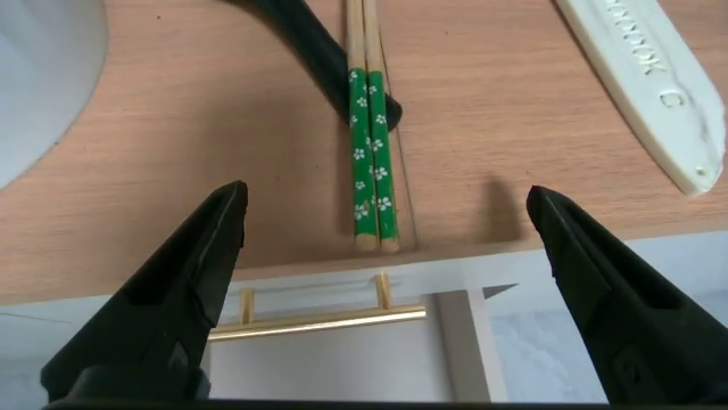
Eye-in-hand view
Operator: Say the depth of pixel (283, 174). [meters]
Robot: 0.164 m
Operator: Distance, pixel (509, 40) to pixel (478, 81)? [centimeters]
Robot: 3.7 cm
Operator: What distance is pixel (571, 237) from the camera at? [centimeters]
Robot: 9.9 cm
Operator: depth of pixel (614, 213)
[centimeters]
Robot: 16.3 cm
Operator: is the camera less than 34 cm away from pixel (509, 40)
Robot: yep
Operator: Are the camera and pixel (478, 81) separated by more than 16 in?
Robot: nope
